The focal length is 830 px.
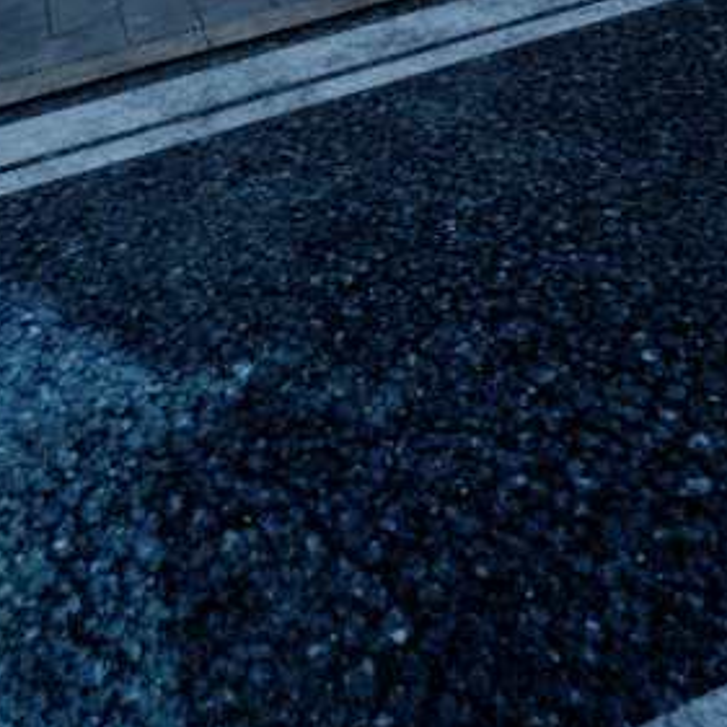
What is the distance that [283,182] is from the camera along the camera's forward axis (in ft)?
10.7

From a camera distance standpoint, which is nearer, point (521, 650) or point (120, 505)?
point (521, 650)

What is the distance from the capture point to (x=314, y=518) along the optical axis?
2211 mm

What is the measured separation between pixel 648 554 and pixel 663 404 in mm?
457

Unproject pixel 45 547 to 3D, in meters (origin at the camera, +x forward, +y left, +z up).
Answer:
(2.27, 0.83, -0.46)

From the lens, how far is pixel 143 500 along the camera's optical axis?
91.4 inches

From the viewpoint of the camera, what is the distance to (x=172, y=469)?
2379 millimetres

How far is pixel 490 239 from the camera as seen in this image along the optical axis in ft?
9.37

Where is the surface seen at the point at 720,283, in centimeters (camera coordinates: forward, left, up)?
(257, -111, 27)

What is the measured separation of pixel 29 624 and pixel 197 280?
1.23m

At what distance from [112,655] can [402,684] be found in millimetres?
678

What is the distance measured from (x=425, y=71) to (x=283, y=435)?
6.96 feet

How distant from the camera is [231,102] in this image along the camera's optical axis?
12.3 feet

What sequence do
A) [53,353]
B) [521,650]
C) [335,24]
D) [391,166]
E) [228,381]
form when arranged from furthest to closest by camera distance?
[335,24] > [391,166] > [53,353] > [228,381] > [521,650]

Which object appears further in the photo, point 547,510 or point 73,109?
point 73,109

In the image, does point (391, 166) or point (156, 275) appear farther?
point (391, 166)

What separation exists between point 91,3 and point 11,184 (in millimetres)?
1964

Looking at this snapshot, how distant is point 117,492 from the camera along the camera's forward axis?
235 centimetres

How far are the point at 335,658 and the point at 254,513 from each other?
0.44 m

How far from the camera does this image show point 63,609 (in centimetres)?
214

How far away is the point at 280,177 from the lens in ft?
10.8

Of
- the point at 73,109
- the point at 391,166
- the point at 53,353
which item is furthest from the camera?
the point at 73,109

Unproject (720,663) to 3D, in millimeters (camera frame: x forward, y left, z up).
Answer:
(1846, -749, -610)
